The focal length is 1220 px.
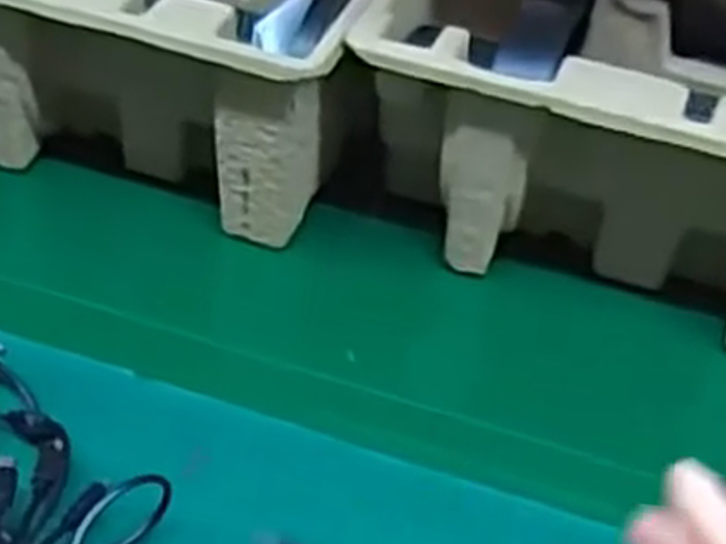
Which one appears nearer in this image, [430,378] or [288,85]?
[288,85]

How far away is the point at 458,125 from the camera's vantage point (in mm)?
521

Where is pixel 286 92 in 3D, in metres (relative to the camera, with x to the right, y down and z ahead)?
(-0.032, -0.073, 0.504)

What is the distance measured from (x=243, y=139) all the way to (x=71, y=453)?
162mm

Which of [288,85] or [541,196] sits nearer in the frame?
[288,85]

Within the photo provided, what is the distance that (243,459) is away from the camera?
471 mm

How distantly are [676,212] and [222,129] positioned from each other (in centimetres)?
19.5

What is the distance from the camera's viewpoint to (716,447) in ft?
1.84

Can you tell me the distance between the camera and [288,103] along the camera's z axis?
1.660 feet

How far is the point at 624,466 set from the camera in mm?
576

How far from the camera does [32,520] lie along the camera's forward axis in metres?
0.41

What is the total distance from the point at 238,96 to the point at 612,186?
16.3cm

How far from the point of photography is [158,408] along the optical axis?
47.4 cm

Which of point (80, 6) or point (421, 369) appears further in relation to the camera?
point (421, 369)

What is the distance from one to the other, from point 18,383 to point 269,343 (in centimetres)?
15.9

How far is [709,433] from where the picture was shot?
1.844ft

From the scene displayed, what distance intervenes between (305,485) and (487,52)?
0.19 meters

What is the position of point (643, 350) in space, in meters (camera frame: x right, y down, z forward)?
(0.126, 0.036, 0.576)

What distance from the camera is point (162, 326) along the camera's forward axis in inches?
23.48

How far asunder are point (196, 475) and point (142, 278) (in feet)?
0.54

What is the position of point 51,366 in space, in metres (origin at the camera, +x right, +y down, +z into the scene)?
(-0.126, 0.038, 0.483)
